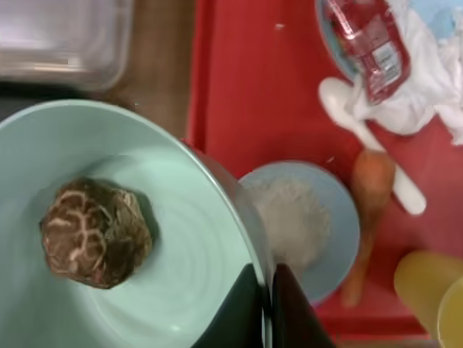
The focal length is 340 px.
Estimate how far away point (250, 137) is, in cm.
30.8
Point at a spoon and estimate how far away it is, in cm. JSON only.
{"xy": [335, 94], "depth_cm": 31.0}
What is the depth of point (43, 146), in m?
0.116
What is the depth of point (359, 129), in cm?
31.4
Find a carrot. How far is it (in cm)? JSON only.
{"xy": [372, 178], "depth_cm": 28.9}
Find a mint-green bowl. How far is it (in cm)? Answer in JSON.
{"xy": [9, 306], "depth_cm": 12.1}
